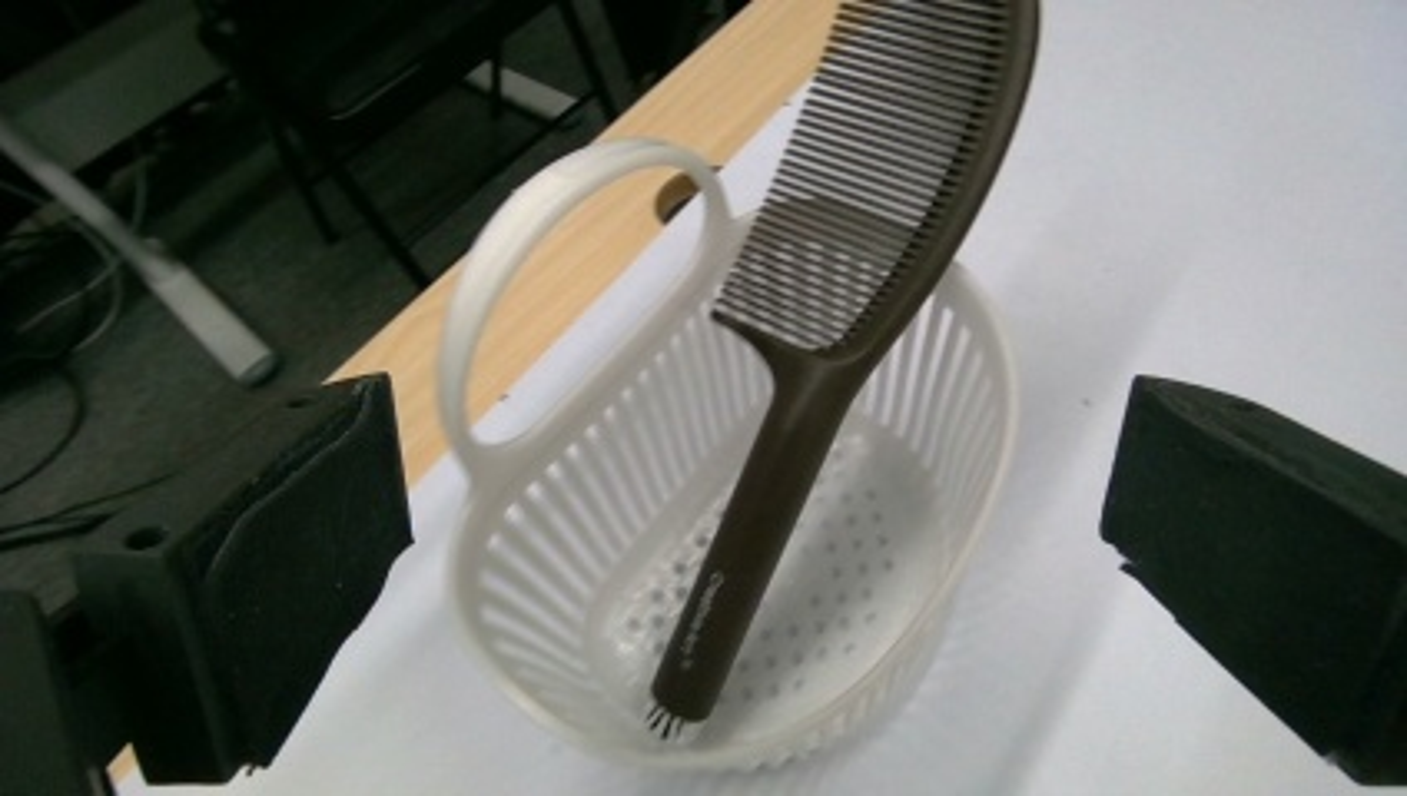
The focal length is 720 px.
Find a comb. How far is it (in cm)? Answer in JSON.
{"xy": [907, 124], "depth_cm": 17.0}
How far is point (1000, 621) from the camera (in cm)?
21.6
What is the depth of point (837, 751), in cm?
20.3
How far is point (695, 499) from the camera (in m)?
0.240
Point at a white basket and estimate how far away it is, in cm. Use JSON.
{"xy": [598, 492], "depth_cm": 19.8}
